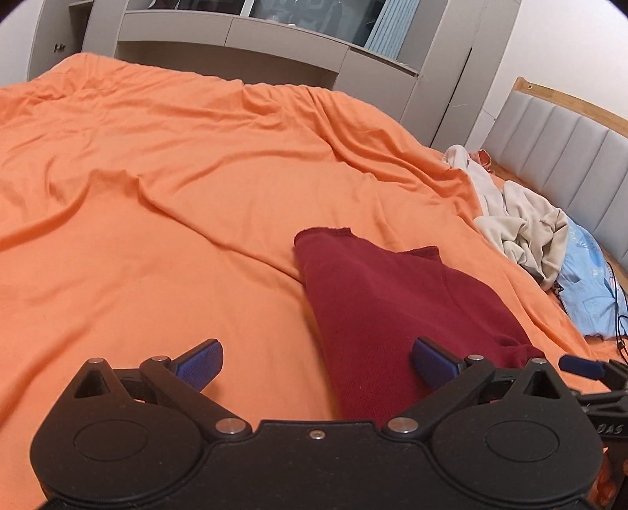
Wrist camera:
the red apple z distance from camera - red apple not found
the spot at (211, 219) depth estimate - 319 millimetres
